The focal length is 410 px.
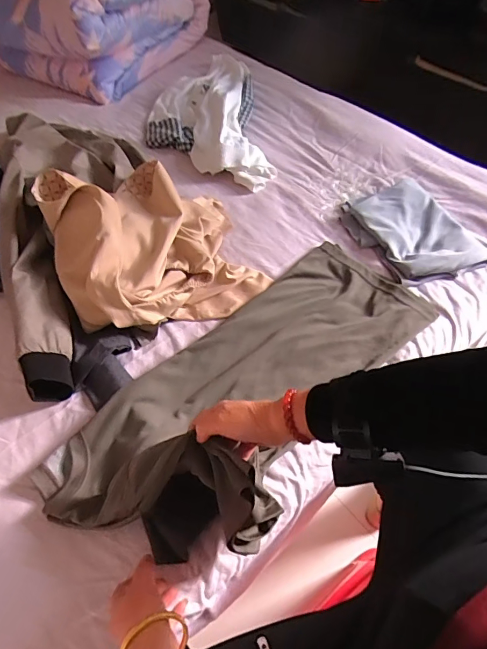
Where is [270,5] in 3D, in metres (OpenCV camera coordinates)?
(0.142, -1.706, 2.212)

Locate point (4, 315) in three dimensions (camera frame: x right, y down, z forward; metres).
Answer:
(-0.434, -0.016, 0.750)

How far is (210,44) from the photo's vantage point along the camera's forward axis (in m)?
1.294

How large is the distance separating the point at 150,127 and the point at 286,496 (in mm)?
965

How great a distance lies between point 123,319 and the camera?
659 mm

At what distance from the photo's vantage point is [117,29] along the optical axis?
110.0cm

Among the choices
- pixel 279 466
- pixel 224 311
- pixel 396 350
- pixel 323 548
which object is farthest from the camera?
pixel 323 548

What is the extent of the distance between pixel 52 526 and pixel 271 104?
1086 millimetres

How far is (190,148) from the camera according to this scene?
3.285 ft

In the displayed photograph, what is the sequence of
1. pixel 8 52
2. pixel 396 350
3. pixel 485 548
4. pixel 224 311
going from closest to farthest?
pixel 485 548 < pixel 396 350 < pixel 224 311 < pixel 8 52

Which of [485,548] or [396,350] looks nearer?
[485,548]

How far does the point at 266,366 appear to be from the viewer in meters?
0.669

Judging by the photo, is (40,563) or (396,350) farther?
(396,350)

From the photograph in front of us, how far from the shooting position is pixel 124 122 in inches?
44.44

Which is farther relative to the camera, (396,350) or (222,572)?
(396,350)

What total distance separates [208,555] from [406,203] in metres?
0.741

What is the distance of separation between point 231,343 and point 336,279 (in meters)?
0.239

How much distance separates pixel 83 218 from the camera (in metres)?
0.693

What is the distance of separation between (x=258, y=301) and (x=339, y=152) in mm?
503

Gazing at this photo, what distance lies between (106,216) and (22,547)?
48.6 centimetres

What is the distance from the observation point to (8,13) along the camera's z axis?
1100 millimetres

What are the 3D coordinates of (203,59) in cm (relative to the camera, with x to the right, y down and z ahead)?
(-12.0, -80.6, 126.0)

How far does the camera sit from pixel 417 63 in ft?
5.698
